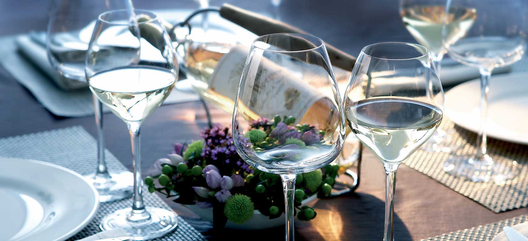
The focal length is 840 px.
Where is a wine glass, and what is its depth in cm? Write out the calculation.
Location: (132, 98)
Edge pixels: (126, 9), (142, 239)
Span in the image = √((142 − 126)² + (239 − 9)²) = 231 px
True span ≈ 23.6 cm
Distance = focal length × true span ÷ span in the image = 840 × 23.6 ÷ 231 = 85.8 cm
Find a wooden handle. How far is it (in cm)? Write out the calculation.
Location: (279, 27)
Edge pixels: (220, 8), (354, 62)
Span in the image = √((354 − 220)² + (62 − 8)²) = 144 px
True span ≈ 18.1 cm
Distance = focal length × true span ÷ span in the image = 840 × 18.1 ÷ 144 = 105.6 cm
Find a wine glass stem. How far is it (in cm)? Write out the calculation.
Location: (137, 179)
Edge pixels: (134, 122), (138, 222)
Span in the image = √((138 − 134)² + (222 − 122)²) = 100 px
True span ≈ 10.4 cm
Distance = focal length × true span ÷ span in the image = 840 × 10.4 ÷ 100 = 87.4 cm
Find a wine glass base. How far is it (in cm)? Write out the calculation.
Location: (480, 169)
Edge pixels: (442, 164), (516, 173)
Span in the image = √((516 − 442)² + (173 − 164)²) = 75 px
True span ≈ 8.9 cm
Distance = focal length × true span ÷ span in the image = 840 × 8.9 ÷ 75 = 99.7 cm
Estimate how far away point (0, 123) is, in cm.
117.5
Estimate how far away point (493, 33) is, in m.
1.04
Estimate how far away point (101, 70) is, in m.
0.88
